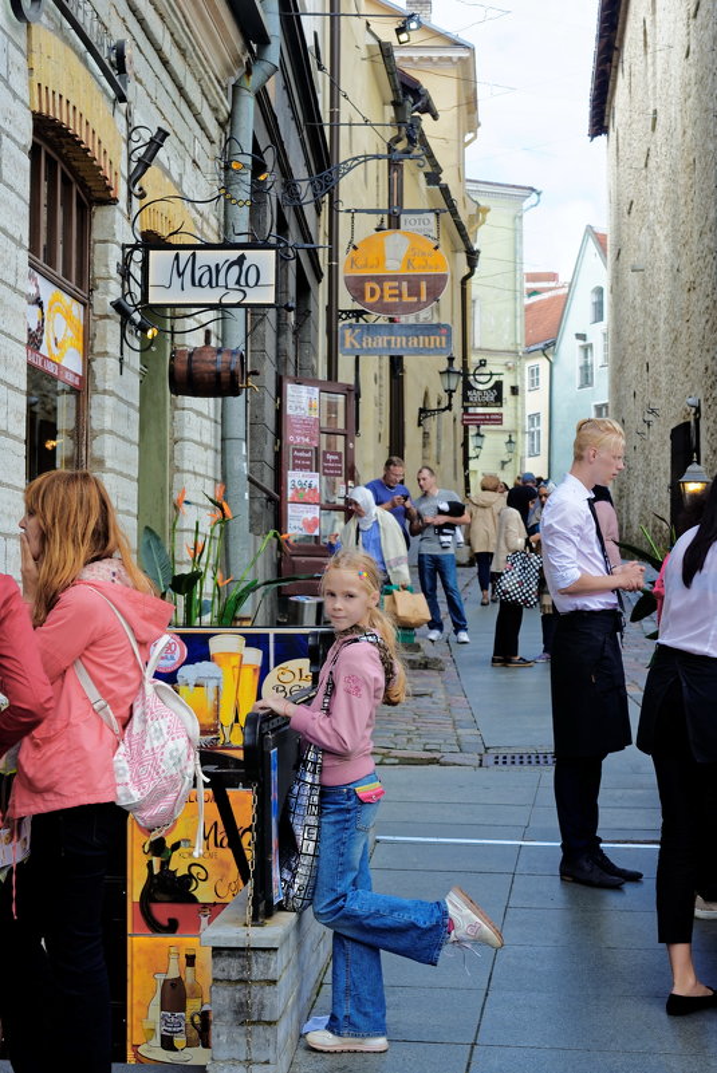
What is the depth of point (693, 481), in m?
8.996
